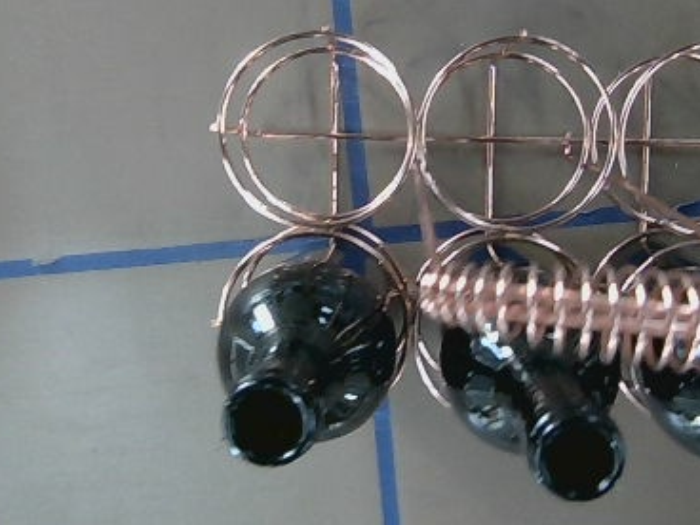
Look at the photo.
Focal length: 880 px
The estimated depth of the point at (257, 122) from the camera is 0.497 meters.
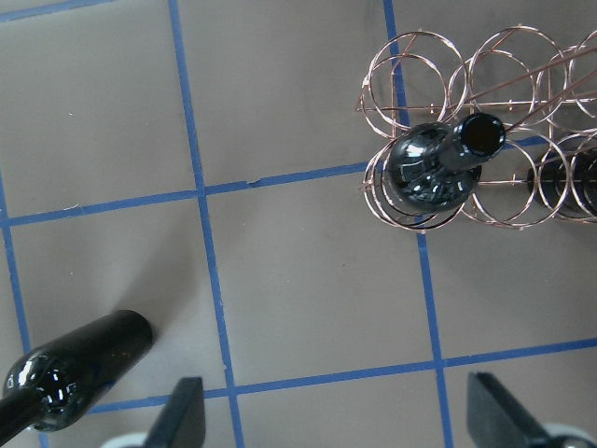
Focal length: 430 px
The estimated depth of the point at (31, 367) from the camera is 0.353 meters.
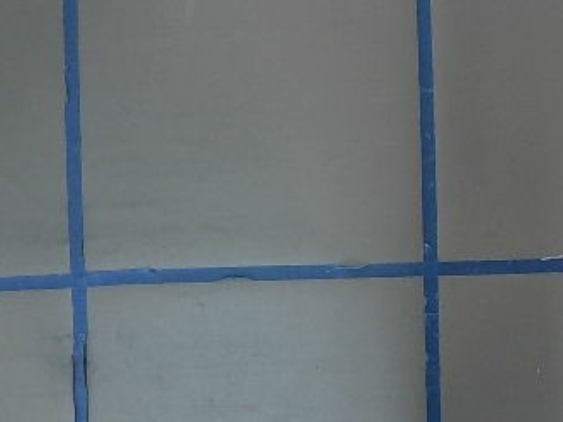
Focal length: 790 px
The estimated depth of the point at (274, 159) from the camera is 0.538 meters.
